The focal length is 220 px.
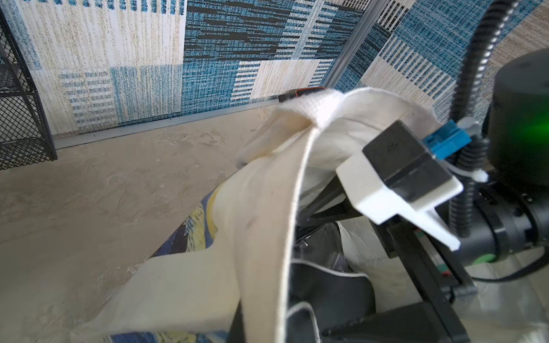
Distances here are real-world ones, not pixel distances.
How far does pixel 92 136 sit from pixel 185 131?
0.16 m

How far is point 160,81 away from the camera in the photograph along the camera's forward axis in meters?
0.42

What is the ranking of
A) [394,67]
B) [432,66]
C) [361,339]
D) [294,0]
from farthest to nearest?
[394,67]
[432,66]
[294,0]
[361,339]

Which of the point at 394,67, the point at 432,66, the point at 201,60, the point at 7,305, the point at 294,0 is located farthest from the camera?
the point at 394,67

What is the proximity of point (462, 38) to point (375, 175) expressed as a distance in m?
0.67

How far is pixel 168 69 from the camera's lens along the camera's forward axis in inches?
16.10

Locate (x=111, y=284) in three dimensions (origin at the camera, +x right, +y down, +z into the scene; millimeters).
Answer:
(-209, 135, 269)

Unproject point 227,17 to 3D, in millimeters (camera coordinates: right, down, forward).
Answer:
(-92, -277, 410)

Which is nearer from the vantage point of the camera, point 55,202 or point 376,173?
point 376,173

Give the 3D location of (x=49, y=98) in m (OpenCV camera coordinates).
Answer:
(-0.347, -0.105, 0.313)

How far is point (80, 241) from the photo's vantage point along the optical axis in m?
0.28

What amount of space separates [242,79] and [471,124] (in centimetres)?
52.1

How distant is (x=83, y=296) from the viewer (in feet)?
0.82

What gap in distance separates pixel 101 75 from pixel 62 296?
1.000 feet

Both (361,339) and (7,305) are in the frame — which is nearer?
(361,339)

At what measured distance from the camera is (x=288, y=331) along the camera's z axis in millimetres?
71

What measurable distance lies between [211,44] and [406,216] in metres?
0.45

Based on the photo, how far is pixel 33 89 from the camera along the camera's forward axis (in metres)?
0.27

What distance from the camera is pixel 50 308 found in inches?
9.24

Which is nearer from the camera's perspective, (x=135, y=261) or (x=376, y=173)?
(x=376, y=173)

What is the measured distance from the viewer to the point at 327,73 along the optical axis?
79.5cm

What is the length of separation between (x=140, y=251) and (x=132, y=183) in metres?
0.11

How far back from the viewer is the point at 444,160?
117 millimetres
